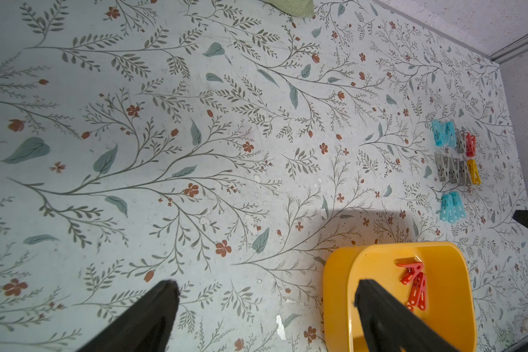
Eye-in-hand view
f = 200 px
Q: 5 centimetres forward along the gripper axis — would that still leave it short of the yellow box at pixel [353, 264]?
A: yes
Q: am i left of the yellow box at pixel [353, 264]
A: yes
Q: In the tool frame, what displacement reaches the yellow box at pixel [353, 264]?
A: right by 9.6 centimetres, then down by 10.6 centimetres, then forward by 10.7 centimetres
